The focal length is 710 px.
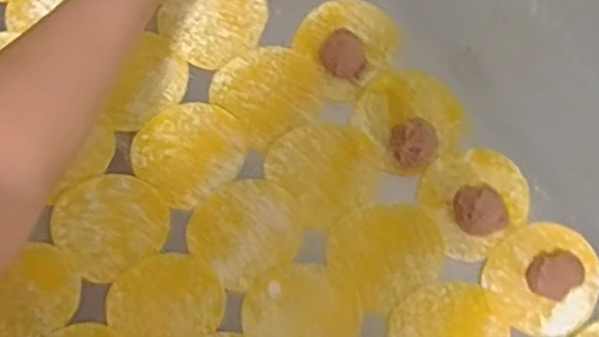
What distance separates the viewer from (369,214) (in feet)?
1.807

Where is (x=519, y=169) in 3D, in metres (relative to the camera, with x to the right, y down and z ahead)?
(0.167, 0.002, 0.573)

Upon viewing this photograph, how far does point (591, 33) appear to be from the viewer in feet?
1.999

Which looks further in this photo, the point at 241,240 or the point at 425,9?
the point at 425,9

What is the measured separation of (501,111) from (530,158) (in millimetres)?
44

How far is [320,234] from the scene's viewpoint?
54.3cm

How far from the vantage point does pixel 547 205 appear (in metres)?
0.577

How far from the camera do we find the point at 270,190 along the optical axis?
1.794 feet

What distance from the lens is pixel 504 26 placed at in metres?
0.601

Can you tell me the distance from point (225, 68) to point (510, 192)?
241 mm

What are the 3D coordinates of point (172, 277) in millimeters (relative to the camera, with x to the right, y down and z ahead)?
(-96, 82, 525)

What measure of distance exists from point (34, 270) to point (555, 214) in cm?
40.3

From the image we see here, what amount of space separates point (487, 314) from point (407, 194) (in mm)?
106

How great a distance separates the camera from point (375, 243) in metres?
0.546

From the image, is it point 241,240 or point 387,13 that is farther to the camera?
point 387,13

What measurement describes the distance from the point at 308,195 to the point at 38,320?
0.223m

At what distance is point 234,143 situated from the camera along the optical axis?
0.552m

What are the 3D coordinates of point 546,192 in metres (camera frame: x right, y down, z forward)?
(0.189, 0.019, 0.577)

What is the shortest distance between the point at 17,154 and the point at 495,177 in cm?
36.7

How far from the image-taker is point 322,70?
0.570 m

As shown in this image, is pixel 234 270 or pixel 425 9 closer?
pixel 234 270
